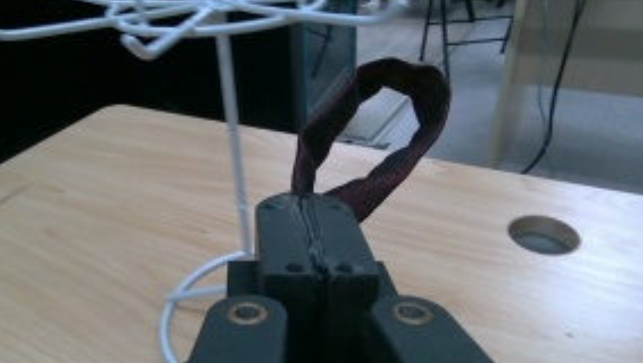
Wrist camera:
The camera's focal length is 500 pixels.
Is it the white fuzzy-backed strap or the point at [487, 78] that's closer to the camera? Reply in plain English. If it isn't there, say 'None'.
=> None
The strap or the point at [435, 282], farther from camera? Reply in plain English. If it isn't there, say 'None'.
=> As for the strap and the point at [435, 282], the farther away is the strap.
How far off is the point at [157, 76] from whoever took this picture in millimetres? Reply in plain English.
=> In camera coordinates, the point at [157, 76] has a depth of 1428 millimetres.
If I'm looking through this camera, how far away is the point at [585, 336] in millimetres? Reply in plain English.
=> The depth of the point at [585, 336] is 315 millimetres.
